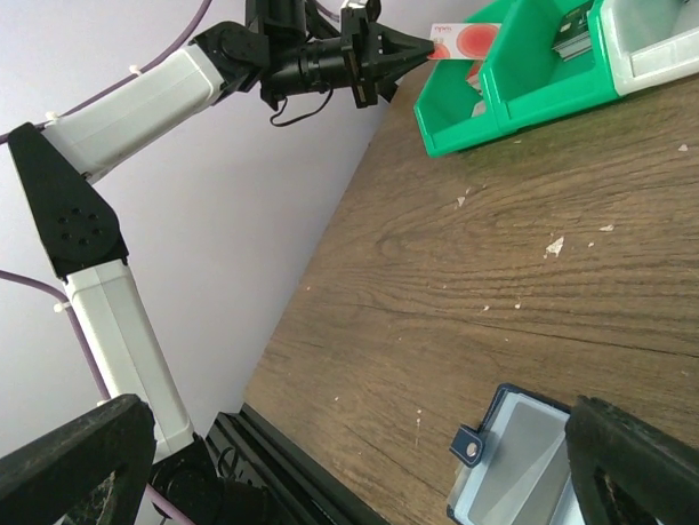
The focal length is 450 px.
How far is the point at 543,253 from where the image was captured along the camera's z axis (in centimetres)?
37.6

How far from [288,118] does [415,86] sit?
24.6 cm

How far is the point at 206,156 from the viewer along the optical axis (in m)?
0.773

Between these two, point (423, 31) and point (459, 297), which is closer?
point (459, 297)

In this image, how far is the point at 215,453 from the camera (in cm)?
69.6

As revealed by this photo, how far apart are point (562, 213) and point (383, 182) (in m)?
0.372

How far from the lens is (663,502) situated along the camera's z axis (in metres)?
0.066

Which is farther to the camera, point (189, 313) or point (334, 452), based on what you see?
point (189, 313)

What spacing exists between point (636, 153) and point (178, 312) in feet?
2.202

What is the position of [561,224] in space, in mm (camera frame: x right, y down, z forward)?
(180, -32, 376)

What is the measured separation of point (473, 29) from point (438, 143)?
0.446 ft

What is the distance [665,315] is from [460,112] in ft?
1.257

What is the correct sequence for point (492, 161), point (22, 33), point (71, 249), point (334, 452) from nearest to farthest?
point (71, 249)
point (334, 452)
point (492, 161)
point (22, 33)

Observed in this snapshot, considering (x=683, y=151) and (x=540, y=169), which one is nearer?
(x=683, y=151)

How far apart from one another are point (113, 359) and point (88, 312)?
0.048 metres

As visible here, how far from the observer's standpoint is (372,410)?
17.68 inches

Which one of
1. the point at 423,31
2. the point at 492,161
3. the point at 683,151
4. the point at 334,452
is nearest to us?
the point at 683,151

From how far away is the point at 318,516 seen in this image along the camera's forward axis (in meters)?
0.436

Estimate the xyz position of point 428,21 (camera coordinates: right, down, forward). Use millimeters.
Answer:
(138, -419, 768)

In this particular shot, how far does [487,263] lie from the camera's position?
0.424 m

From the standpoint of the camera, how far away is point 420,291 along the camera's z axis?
19.14 inches

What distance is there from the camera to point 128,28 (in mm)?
713

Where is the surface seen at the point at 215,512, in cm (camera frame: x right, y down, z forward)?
(-13.3, 24.7, 43.7)
